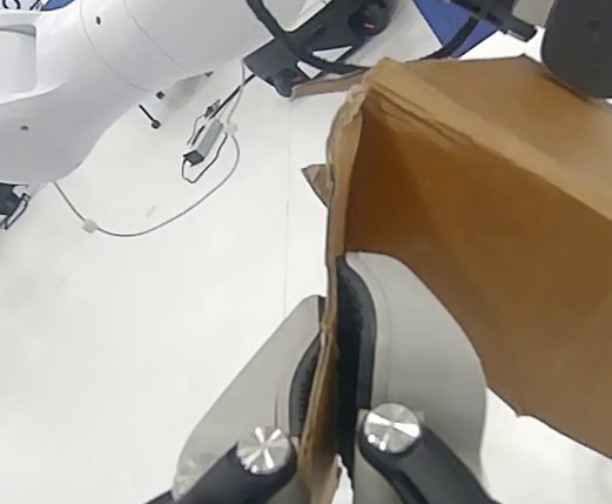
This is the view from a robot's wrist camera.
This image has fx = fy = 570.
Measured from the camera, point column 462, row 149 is 5.0 inches away.
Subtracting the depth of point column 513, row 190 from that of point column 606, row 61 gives 1.6 inches.
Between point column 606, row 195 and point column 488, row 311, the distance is 1.5 inches.
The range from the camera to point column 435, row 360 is 3.7 inches.
